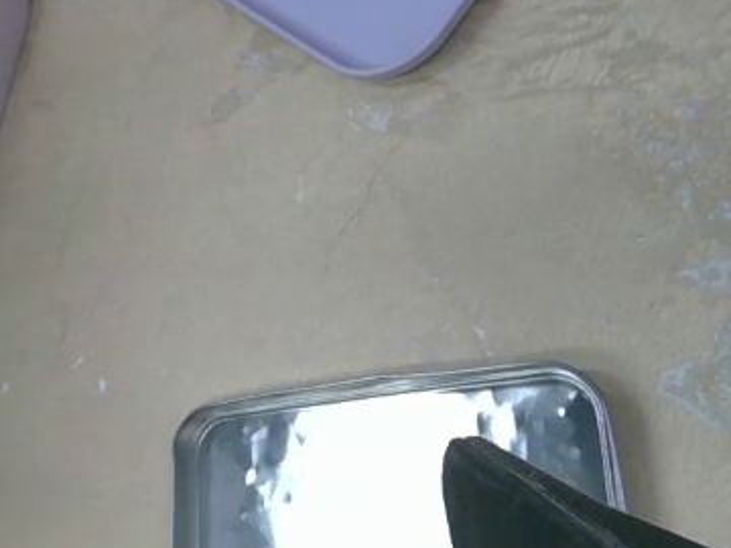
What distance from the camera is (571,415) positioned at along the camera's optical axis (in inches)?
12.69

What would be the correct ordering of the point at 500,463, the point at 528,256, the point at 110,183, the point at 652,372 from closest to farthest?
the point at 500,463 → the point at 652,372 → the point at 528,256 → the point at 110,183

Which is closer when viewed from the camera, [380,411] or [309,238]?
[380,411]

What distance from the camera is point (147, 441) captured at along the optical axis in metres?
0.41

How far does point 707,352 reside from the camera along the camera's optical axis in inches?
12.48

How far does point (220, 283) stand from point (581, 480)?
0.597 feet

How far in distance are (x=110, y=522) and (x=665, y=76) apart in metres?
0.30

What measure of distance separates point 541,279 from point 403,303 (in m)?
0.06

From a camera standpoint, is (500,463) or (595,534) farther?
(500,463)

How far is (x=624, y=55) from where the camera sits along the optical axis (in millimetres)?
353

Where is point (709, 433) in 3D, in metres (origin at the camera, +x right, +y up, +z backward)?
(0.110, -0.053, -0.310)

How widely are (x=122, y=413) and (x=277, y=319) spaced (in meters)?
0.10

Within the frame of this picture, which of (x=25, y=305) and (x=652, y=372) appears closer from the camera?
(x=652, y=372)

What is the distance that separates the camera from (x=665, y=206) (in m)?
0.33

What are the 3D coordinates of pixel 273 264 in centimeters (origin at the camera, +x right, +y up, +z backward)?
(-4.3, 0.4, -39.9)

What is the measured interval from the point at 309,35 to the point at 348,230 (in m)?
0.10

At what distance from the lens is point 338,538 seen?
13.80 inches

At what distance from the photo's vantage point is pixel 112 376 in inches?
16.80

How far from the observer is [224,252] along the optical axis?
412 mm

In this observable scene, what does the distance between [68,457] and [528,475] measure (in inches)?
14.06

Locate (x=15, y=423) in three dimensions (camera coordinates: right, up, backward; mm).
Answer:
(-189, -80, -449)

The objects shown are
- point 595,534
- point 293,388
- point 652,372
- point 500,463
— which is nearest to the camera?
point 595,534

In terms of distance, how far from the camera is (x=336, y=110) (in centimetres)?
40.3
